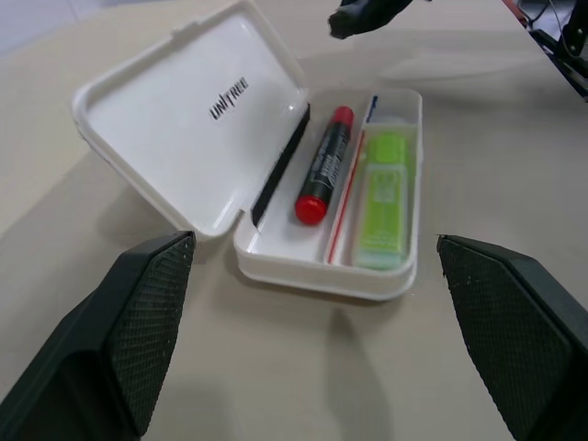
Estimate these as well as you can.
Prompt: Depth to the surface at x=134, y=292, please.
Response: 6.6 cm

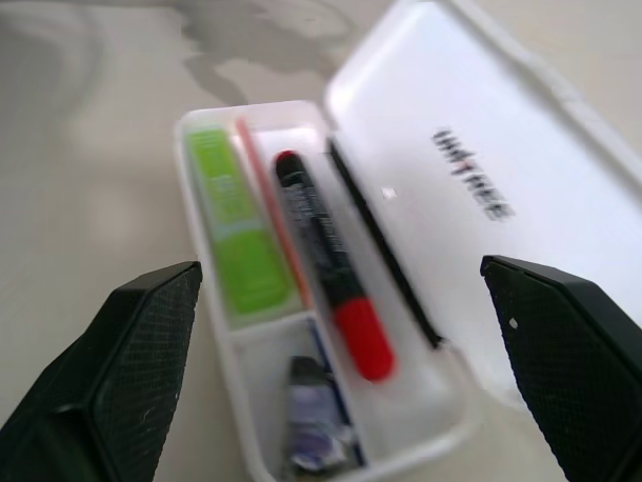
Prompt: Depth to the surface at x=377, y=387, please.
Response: 17.7 cm

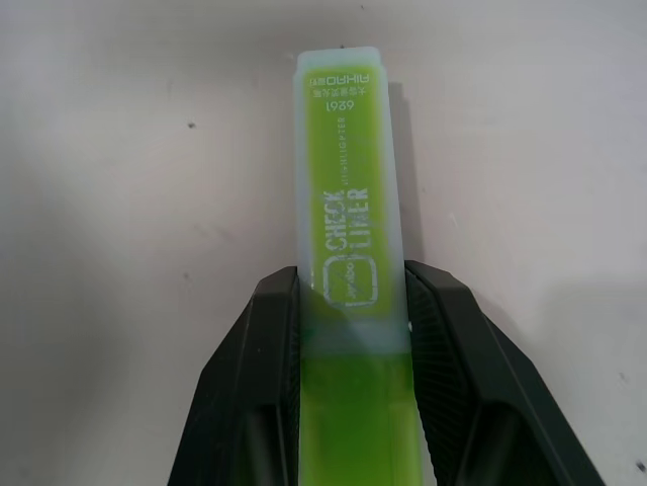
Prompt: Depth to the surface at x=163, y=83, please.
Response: 12.3 cm

